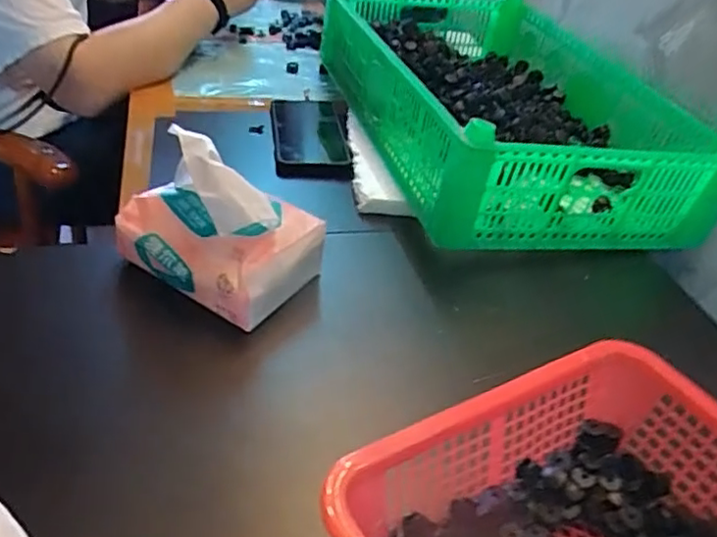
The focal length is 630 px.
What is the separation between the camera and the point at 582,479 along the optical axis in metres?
0.37

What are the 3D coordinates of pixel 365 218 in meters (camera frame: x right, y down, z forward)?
(0.006, -0.048, 0.601)

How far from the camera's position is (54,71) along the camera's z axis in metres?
0.69

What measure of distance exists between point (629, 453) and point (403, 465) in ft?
0.52

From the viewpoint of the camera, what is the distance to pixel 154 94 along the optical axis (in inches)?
28.70

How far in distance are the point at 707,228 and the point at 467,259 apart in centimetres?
25.5

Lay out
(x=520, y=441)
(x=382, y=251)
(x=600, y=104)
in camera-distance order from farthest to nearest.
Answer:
(x=600, y=104), (x=382, y=251), (x=520, y=441)

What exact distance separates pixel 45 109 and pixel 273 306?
1.895 feet

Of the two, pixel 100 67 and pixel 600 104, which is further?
pixel 600 104

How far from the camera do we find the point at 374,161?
646 millimetres

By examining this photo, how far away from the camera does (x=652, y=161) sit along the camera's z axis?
551 millimetres

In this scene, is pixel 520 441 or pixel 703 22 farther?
pixel 703 22

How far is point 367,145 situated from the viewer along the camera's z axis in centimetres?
66.9

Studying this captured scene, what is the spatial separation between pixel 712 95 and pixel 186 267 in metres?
0.57

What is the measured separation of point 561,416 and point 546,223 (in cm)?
23.7

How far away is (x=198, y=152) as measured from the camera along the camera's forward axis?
43.6 centimetres

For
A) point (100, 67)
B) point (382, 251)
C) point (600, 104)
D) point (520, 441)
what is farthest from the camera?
point (600, 104)

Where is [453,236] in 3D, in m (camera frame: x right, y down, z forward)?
(0.082, -0.028, 0.548)

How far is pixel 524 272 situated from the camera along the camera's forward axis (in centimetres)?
57.0

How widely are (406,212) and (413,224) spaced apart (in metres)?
0.01

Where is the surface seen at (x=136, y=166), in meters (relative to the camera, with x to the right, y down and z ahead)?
(-0.269, -0.125, 0.754)

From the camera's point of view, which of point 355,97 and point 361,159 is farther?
point 355,97

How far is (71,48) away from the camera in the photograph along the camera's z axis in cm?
64.6
